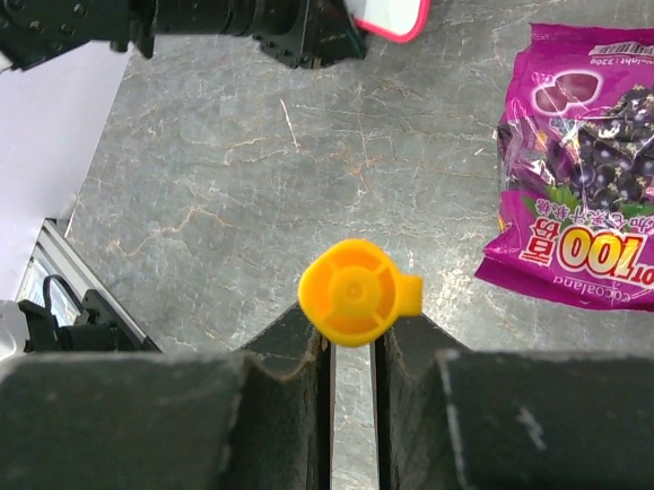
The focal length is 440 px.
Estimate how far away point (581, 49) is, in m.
0.269
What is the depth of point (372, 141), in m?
0.408
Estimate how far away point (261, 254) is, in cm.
46.4
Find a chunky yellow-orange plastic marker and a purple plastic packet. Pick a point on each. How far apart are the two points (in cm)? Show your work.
Chunky yellow-orange plastic marker: at (355, 292), depth ≈ 8.5 cm
Purple plastic packet: at (611, 133), depth ≈ 24.1 cm
Gap in the image plane ≈ 15.2 cm
Depth gap = 24.1 - 8.5 = 15.6 cm
Distance = sqrt(gap in the image plane^2 + depth gap^2) = sqrt(15.2^2 + 15.6^2) = 21.8 cm
